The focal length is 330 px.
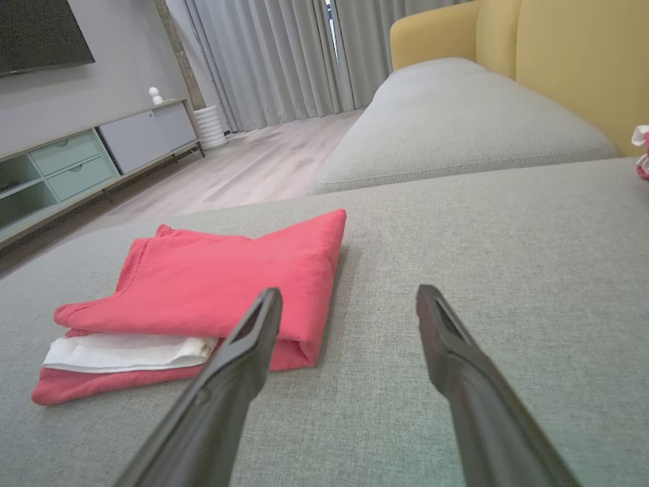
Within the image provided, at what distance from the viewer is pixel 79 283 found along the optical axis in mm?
385

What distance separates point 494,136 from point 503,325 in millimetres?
499

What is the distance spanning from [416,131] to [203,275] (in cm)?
57.9

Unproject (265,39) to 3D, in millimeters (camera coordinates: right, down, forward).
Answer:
(-589, -2038, 3513)

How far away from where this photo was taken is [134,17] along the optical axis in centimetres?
290.3

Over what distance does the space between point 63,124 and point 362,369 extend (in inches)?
112.48

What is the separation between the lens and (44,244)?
6.310 feet

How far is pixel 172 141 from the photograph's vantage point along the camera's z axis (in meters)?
2.767

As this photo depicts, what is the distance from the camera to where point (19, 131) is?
203.9cm

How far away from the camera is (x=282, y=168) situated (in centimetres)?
214.9

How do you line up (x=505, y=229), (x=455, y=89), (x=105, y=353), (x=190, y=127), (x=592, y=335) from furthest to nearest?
(x=190, y=127) > (x=455, y=89) > (x=505, y=229) > (x=105, y=353) > (x=592, y=335)

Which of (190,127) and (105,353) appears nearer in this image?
(105,353)

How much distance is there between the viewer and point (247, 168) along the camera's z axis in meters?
2.392

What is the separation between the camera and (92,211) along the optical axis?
231.2 cm

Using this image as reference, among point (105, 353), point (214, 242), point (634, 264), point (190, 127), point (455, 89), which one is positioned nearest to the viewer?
point (634, 264)

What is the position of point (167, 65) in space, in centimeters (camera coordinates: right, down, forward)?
(-142.2, -161.2, 321.1)

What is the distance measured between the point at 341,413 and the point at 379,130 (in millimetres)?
708

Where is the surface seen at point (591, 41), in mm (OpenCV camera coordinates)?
(541, -413, 656)

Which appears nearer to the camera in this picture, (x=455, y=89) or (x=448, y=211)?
(x=448, y=211)

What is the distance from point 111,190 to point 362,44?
2.576 m

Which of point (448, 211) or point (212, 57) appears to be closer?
point (448, 211)

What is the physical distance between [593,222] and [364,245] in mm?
184

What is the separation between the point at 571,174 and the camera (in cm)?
34.3
